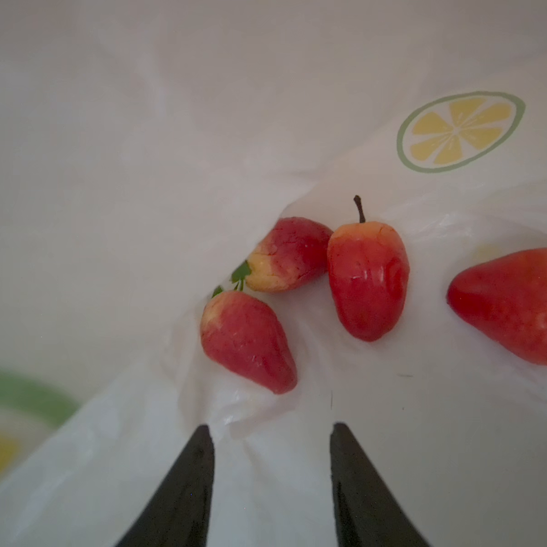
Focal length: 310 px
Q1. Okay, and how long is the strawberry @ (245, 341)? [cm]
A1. 6.4 cm

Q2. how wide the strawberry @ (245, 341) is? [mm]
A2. 44 mm

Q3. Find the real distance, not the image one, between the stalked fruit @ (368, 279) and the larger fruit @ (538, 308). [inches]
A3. 3.1 in

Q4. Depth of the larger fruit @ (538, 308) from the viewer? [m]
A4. 0.147 m

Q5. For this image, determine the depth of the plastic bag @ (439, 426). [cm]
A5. 16.8 cm

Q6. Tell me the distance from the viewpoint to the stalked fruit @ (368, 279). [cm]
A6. 18.1 cm

